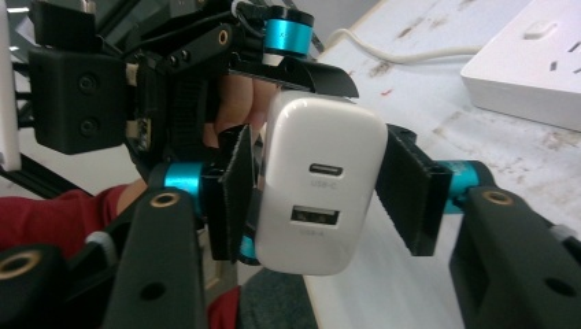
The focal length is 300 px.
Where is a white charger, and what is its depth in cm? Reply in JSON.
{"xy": [325, 133], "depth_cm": 8.4}
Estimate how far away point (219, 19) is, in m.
0.12
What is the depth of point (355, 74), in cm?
37.8
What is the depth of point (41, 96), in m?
0.13
